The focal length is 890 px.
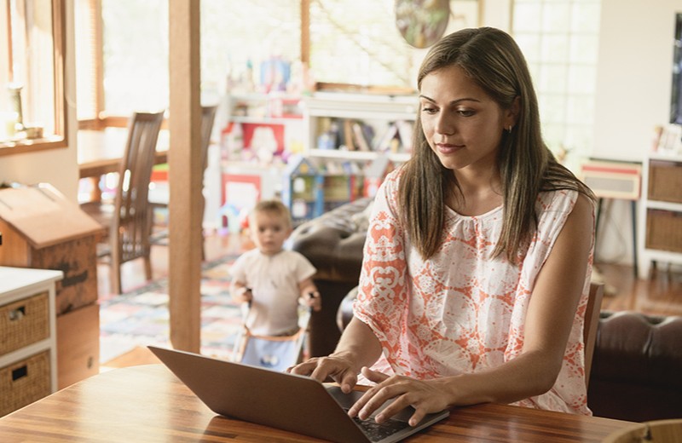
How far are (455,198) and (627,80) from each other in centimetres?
549

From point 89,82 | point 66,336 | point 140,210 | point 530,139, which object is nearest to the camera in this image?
point 530,139

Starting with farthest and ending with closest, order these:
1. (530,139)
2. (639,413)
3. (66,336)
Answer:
(66,336)
(639,413)
(530,139)

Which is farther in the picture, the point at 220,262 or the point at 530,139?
the point at 220,262

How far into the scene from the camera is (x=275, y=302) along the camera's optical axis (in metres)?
3.61

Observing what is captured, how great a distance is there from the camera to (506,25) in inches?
286

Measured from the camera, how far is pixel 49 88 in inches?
154

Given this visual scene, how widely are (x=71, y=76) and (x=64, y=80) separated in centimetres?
9

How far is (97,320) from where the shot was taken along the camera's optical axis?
3.73 m

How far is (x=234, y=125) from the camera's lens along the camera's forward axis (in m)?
8.16

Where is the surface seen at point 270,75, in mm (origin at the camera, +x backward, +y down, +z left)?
(-8023, -1322, 636)

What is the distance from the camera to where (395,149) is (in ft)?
25.0

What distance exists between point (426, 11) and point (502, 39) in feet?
19.3

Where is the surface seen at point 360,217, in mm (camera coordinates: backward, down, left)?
(-4254, -18, -92)

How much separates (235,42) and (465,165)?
6803mm

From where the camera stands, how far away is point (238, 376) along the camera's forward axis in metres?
1.22

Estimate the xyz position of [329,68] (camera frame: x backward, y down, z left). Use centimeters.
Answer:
(-809, -139, 10)

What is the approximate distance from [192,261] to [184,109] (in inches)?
25.1

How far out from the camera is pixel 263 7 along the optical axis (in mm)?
8094

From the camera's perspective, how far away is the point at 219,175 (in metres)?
8.12

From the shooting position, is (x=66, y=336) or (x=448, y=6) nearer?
(x=66, y=336)

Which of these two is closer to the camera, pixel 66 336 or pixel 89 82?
pixel 66 336

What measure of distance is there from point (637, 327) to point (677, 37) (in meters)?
4.66
